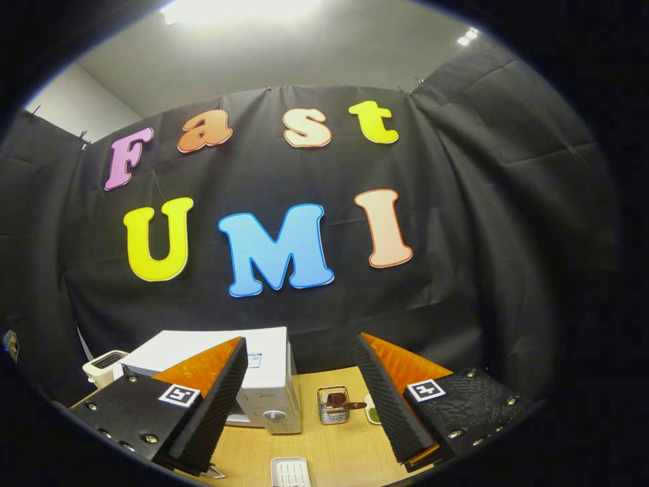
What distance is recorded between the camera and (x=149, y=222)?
56.6 centimetres

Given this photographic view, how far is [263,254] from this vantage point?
67.0cm

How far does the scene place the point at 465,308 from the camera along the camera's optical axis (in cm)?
67.5

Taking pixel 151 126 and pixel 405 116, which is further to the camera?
pixel 405 116

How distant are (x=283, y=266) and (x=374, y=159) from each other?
0.562m

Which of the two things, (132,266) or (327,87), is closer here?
(132,266)

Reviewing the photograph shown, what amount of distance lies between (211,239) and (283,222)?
0.809 ft

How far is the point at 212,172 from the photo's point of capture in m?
0.631

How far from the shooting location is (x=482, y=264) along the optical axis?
0.646m

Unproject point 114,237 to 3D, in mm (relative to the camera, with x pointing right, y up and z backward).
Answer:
(-772, 34, -513)

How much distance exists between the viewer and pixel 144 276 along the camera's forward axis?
1.786 ft

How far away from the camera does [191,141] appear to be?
61.0cm

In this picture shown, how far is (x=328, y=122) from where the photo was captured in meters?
0.741

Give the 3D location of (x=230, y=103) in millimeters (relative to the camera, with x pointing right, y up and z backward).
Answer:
(-366, 679, -660)

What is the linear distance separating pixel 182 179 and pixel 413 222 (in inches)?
33.52

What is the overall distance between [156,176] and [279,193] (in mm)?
479

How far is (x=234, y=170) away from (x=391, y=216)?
582mm

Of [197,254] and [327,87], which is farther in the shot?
[327,87]

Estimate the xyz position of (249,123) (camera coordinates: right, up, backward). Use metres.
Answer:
(-0.270, 0.529, -0.674)

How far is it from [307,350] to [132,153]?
43.43 inches

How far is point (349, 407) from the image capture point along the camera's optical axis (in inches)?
11.72
